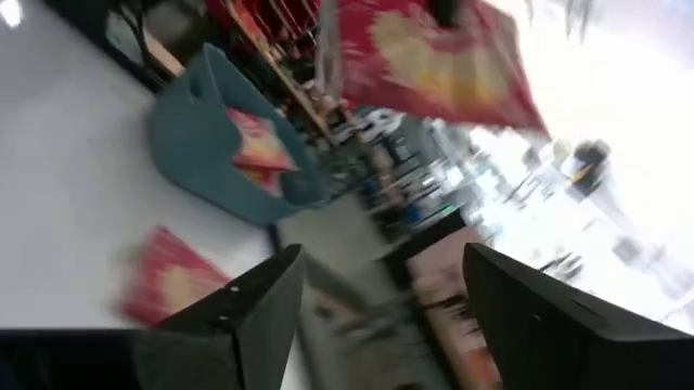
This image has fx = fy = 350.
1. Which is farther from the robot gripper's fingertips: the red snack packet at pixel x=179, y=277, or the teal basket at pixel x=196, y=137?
The teal basket.
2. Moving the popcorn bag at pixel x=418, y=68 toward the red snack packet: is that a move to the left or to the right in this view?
Left.
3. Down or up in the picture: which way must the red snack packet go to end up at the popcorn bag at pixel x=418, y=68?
Up.
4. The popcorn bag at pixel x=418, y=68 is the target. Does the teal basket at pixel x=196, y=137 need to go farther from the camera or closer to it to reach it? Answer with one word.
Closer.
